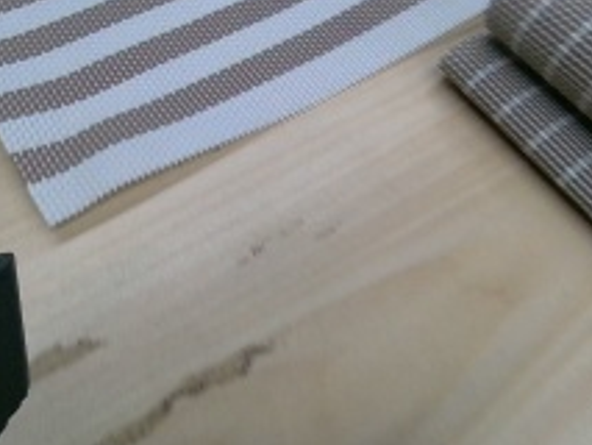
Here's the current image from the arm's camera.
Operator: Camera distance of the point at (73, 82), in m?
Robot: 0.177
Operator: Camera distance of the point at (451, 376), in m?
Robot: 0.145
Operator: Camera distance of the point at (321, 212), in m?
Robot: 0.164
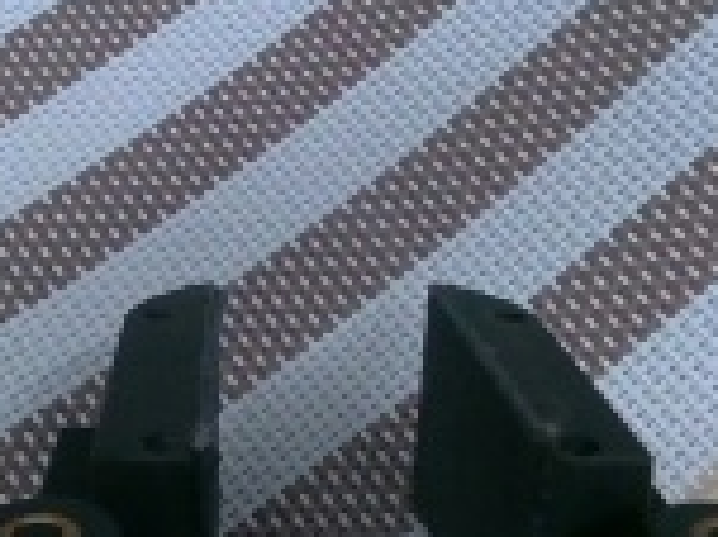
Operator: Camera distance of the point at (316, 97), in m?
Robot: 0.121
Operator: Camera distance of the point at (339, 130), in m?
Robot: 0.119
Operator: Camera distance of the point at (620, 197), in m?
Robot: 0.116
